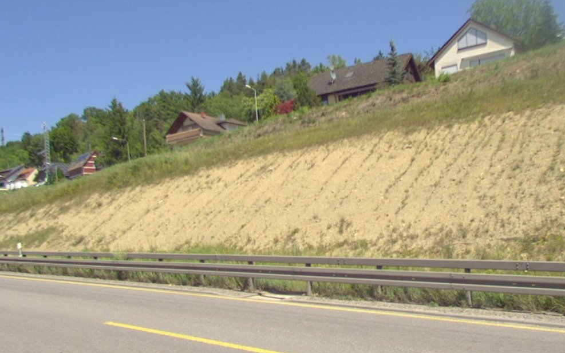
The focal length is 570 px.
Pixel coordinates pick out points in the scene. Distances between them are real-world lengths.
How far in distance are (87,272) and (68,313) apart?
9484mm

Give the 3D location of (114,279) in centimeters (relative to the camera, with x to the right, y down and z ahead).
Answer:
(-545, 329, 1885)

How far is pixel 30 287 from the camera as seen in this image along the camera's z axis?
18246mm

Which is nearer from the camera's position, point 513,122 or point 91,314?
point 91,314

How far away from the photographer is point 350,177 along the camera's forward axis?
22469 millimetres

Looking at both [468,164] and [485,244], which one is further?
[468,164]

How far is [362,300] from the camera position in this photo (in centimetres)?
1133

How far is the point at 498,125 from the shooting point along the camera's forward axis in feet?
67.7

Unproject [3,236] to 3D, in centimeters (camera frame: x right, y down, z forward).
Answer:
(-1919, 405, 4057)

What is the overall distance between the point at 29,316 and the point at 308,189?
13.6 meters

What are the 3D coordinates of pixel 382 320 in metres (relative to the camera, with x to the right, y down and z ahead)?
(1.66, 2.33, 9.27)

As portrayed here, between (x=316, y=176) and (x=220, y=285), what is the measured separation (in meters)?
10.2

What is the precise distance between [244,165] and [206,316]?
20068 millimetres

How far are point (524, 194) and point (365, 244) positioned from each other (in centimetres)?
477

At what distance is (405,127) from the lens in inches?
965

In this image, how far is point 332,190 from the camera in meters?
22.0

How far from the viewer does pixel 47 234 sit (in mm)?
35170

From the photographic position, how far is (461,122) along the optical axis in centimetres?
2244

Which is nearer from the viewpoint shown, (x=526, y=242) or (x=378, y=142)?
(x=526, y=242)

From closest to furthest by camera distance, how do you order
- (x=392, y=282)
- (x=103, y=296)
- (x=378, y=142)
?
(x=392, y=282), (x=103, y=296), (x=378, y=142)

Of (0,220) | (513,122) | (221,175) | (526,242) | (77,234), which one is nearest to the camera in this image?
(526,242)

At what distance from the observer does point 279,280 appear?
43.0 feet

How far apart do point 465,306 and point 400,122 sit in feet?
53.3
